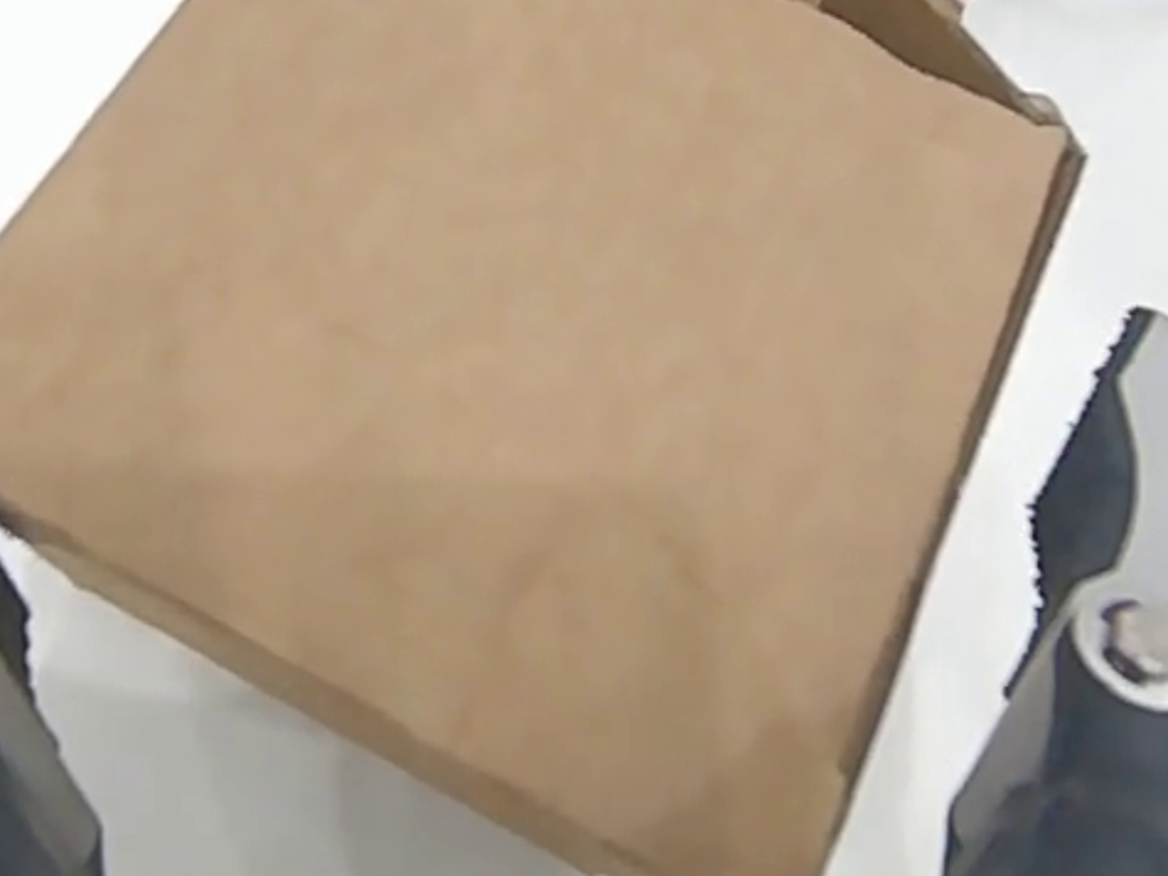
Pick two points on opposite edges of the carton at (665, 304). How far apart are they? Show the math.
Real size ≈ 8.0 cm
Edges: (164, 26), (964, 471)
Apparent size = √((964 − 164)² + (471 − 26)²) = 915 px
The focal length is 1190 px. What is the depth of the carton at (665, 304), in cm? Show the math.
Distance = focal length × real size ÷ apparent size = 1190 × 8.0 ÷ 915 = 10.4 cm
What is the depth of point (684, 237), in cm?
10.3
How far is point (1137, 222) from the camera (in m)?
0.210
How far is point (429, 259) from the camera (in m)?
0.099
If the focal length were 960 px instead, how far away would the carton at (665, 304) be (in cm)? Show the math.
Distance = focal length × real size ÷ apparent size = 960 × 8.0 ÷ 915 = 8.4 cm
